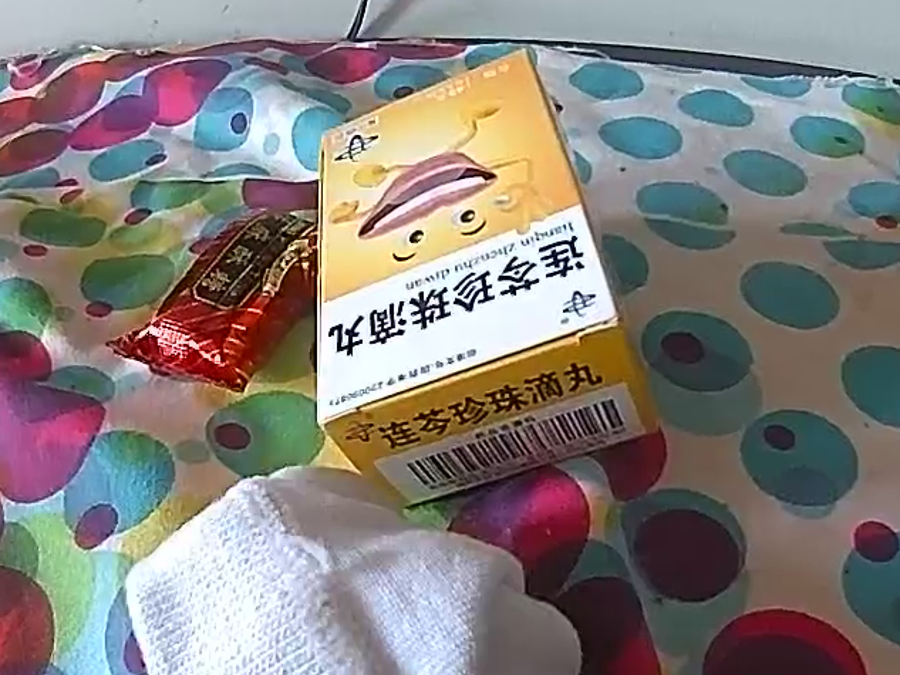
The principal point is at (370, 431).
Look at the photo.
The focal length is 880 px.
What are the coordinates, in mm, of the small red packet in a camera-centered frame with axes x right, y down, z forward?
-27, -32, 179
